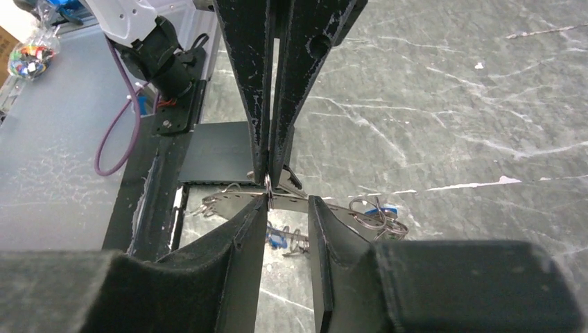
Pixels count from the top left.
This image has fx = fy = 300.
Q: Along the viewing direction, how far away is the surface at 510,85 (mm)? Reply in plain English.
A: Its depth is about 399mm.
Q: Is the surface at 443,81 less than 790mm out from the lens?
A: Yes.
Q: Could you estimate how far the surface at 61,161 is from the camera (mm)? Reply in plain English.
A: It's about 556mm away.
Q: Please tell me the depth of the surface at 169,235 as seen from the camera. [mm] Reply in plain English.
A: The surface at 169,235 sits about 424mm away.
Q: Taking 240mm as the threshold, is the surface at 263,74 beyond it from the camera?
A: No.
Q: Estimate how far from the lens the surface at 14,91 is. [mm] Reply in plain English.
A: It's about 721mm away.
